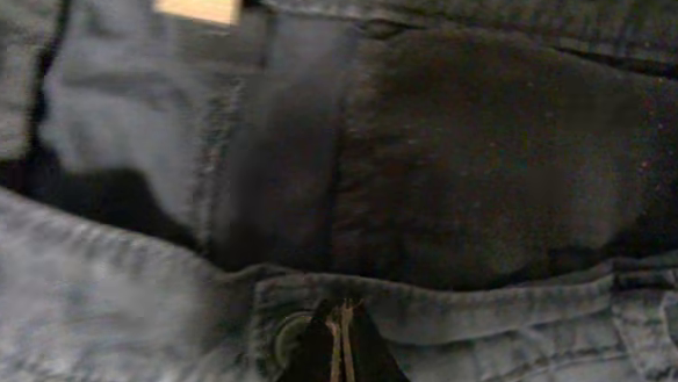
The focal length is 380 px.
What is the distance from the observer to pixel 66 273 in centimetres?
8.6

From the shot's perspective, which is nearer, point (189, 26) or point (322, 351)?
point (322, 351)

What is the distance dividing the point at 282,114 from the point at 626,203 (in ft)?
0.324

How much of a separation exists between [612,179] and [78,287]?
0.141m

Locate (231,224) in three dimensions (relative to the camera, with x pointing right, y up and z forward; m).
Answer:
(-0.028, -0.009, 0.098)

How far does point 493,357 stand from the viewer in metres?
0.101

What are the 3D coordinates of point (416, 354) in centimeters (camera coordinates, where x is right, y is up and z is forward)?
(2.0, -4.3, 9.9)

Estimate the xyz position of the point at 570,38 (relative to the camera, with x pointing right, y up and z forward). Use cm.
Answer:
(6.3, 4.2, 10.2)

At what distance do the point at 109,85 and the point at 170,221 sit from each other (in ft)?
0.123

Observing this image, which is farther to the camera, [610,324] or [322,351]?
[610,324]

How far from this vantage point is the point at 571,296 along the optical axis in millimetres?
102

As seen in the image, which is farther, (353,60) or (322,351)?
(353,60)

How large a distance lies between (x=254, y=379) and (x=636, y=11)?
14.1 cm

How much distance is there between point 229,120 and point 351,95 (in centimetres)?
3.2

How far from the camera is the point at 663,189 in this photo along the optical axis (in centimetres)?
10.6

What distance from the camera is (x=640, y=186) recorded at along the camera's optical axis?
0.346 feet

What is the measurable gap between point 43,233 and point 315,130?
0.068m

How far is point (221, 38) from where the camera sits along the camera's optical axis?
95 millimetres

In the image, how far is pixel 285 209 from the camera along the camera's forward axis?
99mm

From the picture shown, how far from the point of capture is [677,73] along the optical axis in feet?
0.345

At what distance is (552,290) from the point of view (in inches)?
3.99
